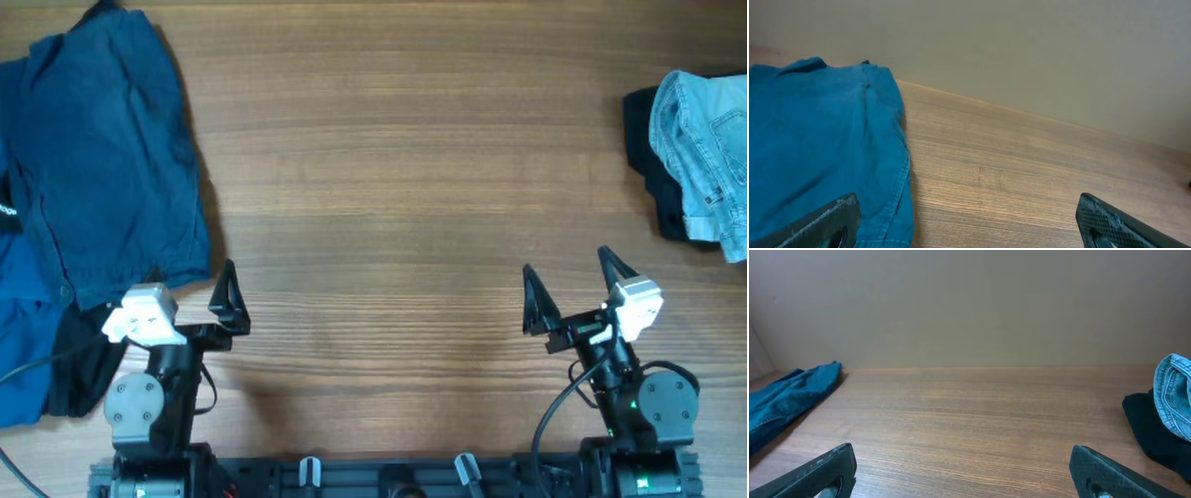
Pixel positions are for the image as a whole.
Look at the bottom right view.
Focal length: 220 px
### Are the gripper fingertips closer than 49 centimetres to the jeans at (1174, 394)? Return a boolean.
True

